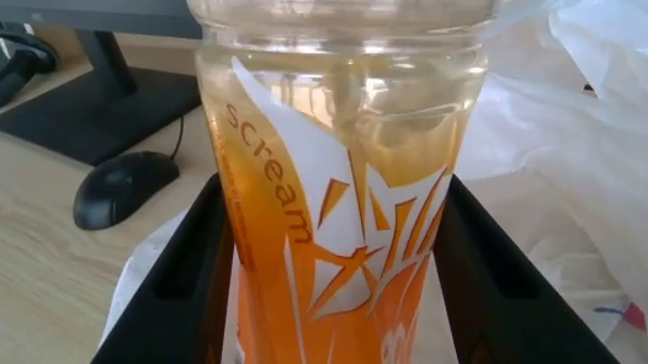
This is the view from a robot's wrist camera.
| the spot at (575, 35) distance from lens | 15.4 centimetres |
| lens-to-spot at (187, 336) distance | 6.9 centimetres |
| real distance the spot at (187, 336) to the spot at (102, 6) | 33.9 centimetres |
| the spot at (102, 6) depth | 31.8 centimetres |
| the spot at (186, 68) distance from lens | 49.7 centimetres |
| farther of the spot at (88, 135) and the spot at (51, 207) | The spot at (88, 135) |
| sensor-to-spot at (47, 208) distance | 29.7 centimetres |
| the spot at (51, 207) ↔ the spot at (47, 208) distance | 0.3 centimetres |
